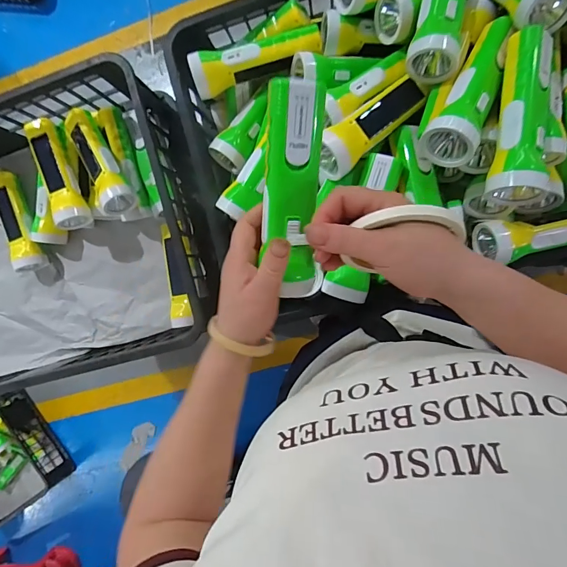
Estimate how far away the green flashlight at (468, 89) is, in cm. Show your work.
Opposite edges: (511, 22), (429, 161)
Actual size ≈ 17.1 cm
Size in pixels = √((511 − 429)² + (161 − 22)²) = 161 px
Focal length ≈ 390 px
Depth = focal length × actual size ÷ size in pixels = 390 × 17.1 ÷ 161 = 41.4 cm
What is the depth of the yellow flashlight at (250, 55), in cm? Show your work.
Opposite edges: (191, 77), (321, 47)
Actual size ≈ 16.9 cm
Size in pixels = √((321 − 191)² + (77 − 47)²) = 133 px
Depth = focal length × actual size ÷ size in pixels = 390 × 16.9 ÷ 133 = 49.6 cm
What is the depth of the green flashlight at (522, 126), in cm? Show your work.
Opposite edges: (523, 27), (519, 206)
Actual size ≈ 18.0 cm
Size in pixels = √((523 − 519)² + (206 − 27)²) = 179 px
Depth = focal length × actual size ÷ size in pixels = 390 × 18.0 ÷ 179 = 39.2 cm
